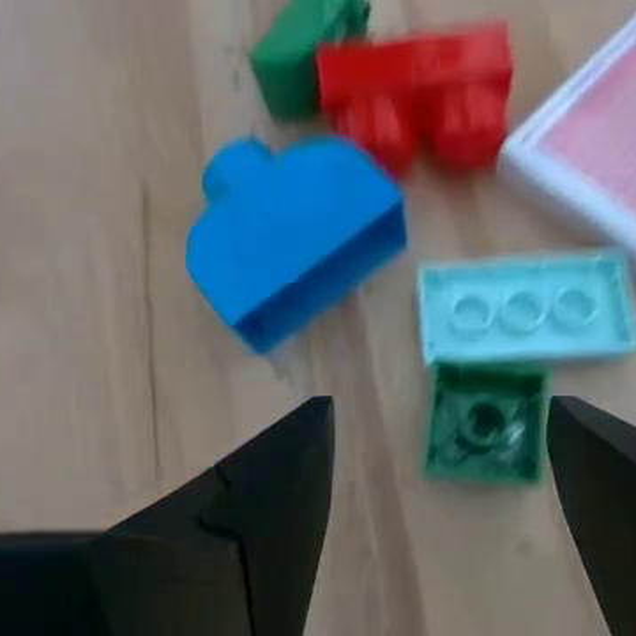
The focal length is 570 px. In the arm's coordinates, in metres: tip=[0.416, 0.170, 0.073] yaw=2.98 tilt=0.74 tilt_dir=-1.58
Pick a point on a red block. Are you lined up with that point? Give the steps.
Red block: pixel (412, 89)
Going straight down, the gripper lands at: (451, 456)
Offset right in the picture ≈ -0.006 m
Offset up in the picture ≈ 0.114 m
Picture right, in the arm's axes = (cos(yaw), sin(yaw)) = (cos(2.98), sin(2.98)) = (-0.987, 0.161)
Picture up, in the arm's axes = (-sin(yaw), cos(yaw)) = (-0.161, -0.987)
Move = offset right × picture right + offset up × picture up = -0.006 × (-0.987, 0.161) + 0.114 × (-0.161, -0.987) = (-0.012, -0.113) m
New position = tip + move = (0.416, 0.170) + (-0.012, -0.113) = (0.404, 0.057) m
Length of the move = √((-0.012)² + (-0.113)²) = 0.114 m
Lined up (within 0.02 m)? 0.114 ≥ 0.02, so no
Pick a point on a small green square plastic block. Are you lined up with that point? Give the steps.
Small green square plastic block: pixel (486, 398)
Going straight down, the gripper lands at: (451, 456)
Offset right in the picture ≈ 0.011 m
Offset up in the picture ≈ 0.016 m
Picture right, in the arm's axes = (cos(yaw), sin(yaw)) = (cos(2.98), sin(2.98)) = (-0.987, 0.161)
Picture up, in the arm's axes = (-sin(yaw), cos(yaw)) = (-0.161, -0.987)
Move = offset right × picture right + offset up × picture up = 0.011 × (-0.987, 0.161) + 0.016 × (-0.161, -0.987) = (-0.013, -0.014) m
New position = tip + move = (0.416, 0.170) + (-0.013, -0.014) = (0.403, 0.156) m
Length of the move = √((-0.013)² + (-0.014)²) = 0.019 m
Lined up (within 0.02 m)? 0.019 < 0.02, so yes
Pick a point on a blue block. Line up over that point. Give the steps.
Blue block: pixel (299, 228)
Going straight down, the gripper lands at: (451, 456)
Offset right in the picture ≈ -0.040 m
Offset up in the picture ≈ 0.063 m
Picture right, in the arm's axes = (cos(yaw), sin(yaw)) = (cos(2.98), sin(2.98)) = (-0.987, 0.161)
Picture up, in the arm's axes = (-sin(yaw), cos(yaw)) = (-0.161, -0.987)
Move = offset right × picture right + offset up × picture up = -0.040 × (-0.987, 0.161) + 0.063 × (-0.161, -0.987) = (0.029, -0.069) m
New position = tip + move = (0.416, 0.170) + (0.029, -0.069) = (0.445, 0.101) m
Length of the move = √(0.029² + (-0.069)²) = 0.075 m
Already lined up (within 0.02 m)? 0.075 ≥ 0.02, so no
